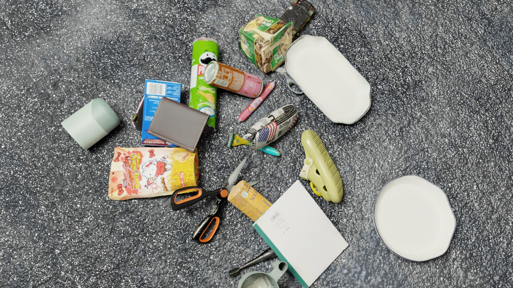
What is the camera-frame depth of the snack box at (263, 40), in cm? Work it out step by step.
Edge pixels: (265, 15), (265, 73)
Actual size parallel to the image plane ≈ 15.0 cm
Apparent size = 73 - 15 = 58 px
Focal length ≈ 370 px
Distance from the camera = focal length · actual size / apparent size = 370 · 15.0 / 58 = 95.7 cm
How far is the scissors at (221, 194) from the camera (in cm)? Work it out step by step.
Edge pixels: (242, 160), (208, 242)
Actual size parallel to the image plane ≈ 20.6 cm
Apparent size = √((242 - 208)² + (242 - 160)²) = 89 px
Distance from the camera = focal length · actual size / apparent size = 370 · 20.6 / 89 = 85.6 cm
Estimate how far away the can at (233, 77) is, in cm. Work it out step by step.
Edge pixels: (204, 69), (262, 90)
Actual size parallel to the image plane ≈ 15.1 cm
Apparent size = √((262 - 204)² + (90 - 69)²) = 62 px
Distance from the camera = focal length · actual size / apparent size = 370 · 15.1 / 62 = 90.1 cm
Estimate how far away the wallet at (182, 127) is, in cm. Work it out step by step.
Edge pixels: (154, 114), (201, 134)
Actual size parallel to the image plane ≈ 11.8 cm
Apparent size = √((201 - 154)² + (134 - 114)²) = 51 px
Distance from the camera = focal length · actual size / apparent size = 370 · 11.8 / 51 = 85.6 cm
